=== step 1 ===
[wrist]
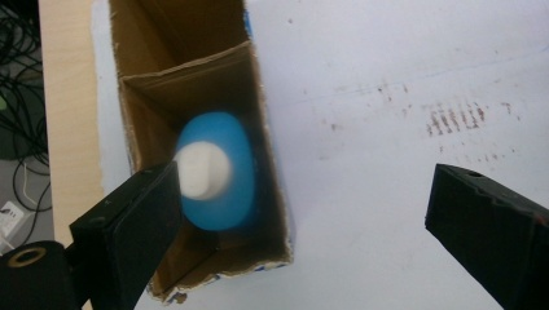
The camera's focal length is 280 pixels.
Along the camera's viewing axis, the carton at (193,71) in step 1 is 0.206 meters out.
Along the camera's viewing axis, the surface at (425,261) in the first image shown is 0.324 meters out.
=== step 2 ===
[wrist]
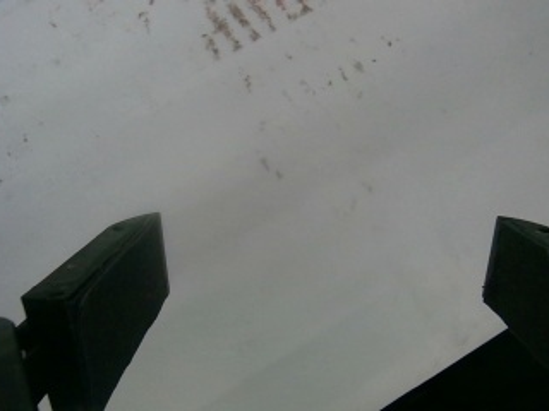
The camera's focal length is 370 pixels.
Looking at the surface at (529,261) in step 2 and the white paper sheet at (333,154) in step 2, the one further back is the white paper sheet at (333,154) in step 2.
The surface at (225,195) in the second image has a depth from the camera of 0.207 meters.
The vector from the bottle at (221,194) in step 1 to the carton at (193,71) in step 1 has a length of 0.100 meters.
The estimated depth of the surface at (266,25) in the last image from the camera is 0.203 meters.
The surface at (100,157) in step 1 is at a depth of 0.376 meters.
